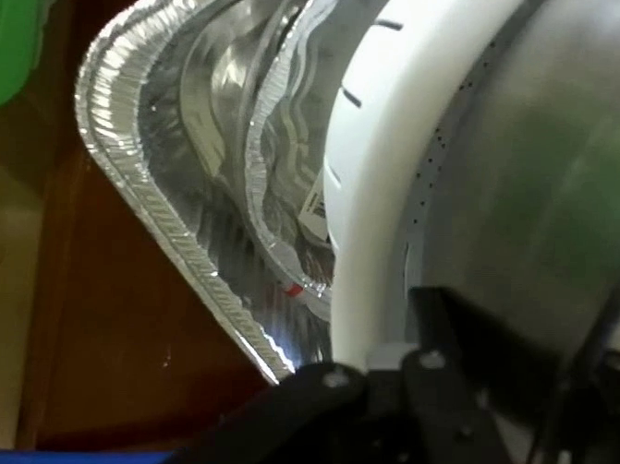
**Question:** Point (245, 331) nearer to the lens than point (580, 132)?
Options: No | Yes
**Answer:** No

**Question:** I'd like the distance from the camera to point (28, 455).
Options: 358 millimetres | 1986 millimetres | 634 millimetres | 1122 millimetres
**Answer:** 358 millimetres

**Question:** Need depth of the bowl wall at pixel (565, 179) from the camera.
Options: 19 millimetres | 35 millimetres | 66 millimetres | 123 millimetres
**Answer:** 123 millimetres

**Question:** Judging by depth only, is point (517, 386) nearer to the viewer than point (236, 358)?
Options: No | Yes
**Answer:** Yes

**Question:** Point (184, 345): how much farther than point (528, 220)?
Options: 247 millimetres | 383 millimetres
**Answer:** 247 millimetres

